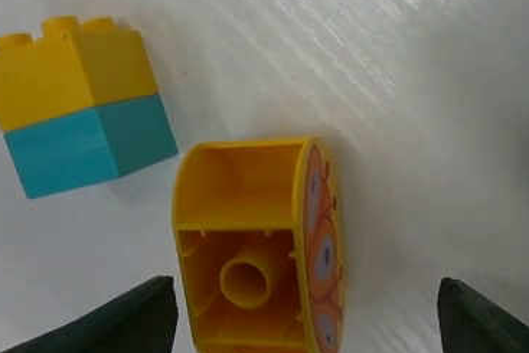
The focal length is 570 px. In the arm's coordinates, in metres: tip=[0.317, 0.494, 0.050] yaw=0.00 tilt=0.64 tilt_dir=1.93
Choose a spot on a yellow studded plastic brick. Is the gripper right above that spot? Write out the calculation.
Yellow studded plastic brick: at (78, 66)
Where the gripper would land: (304, 290)
Error right in the picture ≈ -0.055 m
Error up in the picture ≈ 0.057 m
Picture right, in the arm's axes = (cos(yaw), sin(yaw)) = (cos(0.00), sin(0.00)) = (1.000, 0.000)
Picture up, in the arm's axes = (-sin(yaw), cos(yaw)) = (0.000, 1.000)
Move = error right × picture right + error up × picture up = -0.055 × (1.000, 0.000) + 0.057 × (0.000, 1.000) = (-0.055, 0.057) m
New position = tip + move = (0.317, 0.494) + (-0.055, 0.057) = (0.262, 0.551) m
Distance to move = √((-0.055)² + 0.057²) = 0.079 m
Lined up (within 0.02 m)? 0.079 ≥ 0.02, so no
